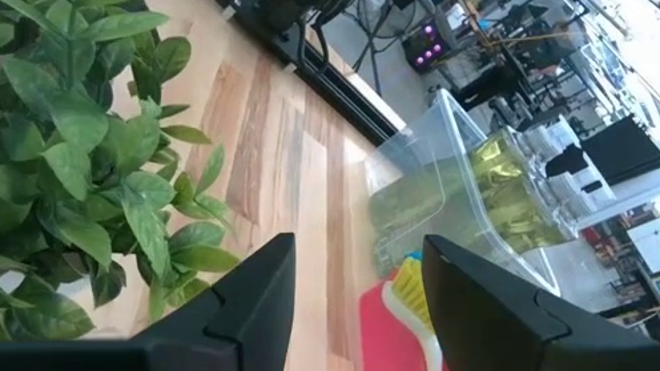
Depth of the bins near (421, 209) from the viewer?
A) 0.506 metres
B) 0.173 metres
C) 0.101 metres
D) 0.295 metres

A

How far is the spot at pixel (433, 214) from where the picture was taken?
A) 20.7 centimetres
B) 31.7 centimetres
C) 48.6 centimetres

C

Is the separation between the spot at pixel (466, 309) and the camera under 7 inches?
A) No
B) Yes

B

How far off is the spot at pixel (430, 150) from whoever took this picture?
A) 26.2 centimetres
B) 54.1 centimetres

B

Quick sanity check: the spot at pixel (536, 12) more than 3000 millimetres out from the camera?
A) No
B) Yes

B

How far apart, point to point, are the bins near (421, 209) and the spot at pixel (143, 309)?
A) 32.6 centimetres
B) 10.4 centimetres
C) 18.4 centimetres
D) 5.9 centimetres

A

